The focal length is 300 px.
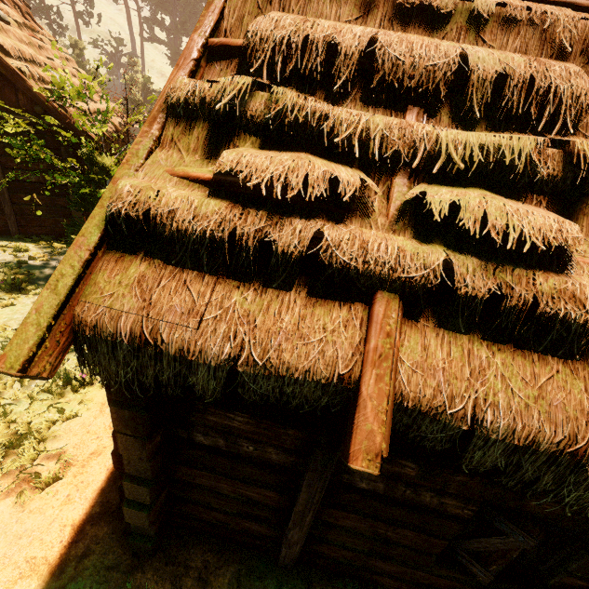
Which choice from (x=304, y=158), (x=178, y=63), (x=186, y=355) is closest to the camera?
(x=186, y=355)

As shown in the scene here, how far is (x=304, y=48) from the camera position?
8.79 feet

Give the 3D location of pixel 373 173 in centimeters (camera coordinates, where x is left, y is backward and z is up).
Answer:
(-62, -236, 96)

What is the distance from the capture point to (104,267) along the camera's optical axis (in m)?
2.07

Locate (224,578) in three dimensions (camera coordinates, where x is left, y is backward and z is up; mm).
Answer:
(837, -3557, -3398)

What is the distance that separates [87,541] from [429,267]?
497 cm

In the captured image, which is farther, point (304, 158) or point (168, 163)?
point (168, 163)

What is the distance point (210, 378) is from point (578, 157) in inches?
124

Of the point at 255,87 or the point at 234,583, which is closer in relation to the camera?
the point at 255,87

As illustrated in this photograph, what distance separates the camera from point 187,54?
2691 mm

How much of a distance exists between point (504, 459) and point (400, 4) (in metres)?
3.82

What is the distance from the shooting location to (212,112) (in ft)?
7.94

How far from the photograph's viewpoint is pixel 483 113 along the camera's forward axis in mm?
2543

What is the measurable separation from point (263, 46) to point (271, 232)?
1791 mm

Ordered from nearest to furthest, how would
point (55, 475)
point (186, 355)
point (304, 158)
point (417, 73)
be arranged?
point (186, 355)
point (304, 158)
point (417, 73)
point (55, 475)

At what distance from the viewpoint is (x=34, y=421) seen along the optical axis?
4789 mm

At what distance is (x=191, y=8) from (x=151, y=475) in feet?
252

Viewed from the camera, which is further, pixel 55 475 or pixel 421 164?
pixel 55 475

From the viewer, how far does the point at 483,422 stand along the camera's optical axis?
5.87ft

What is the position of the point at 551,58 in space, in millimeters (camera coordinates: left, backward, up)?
(-2234, -2600, 2057)

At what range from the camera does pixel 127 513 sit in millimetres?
3180

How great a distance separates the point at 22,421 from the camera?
4.64 m

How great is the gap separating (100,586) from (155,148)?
465 cm
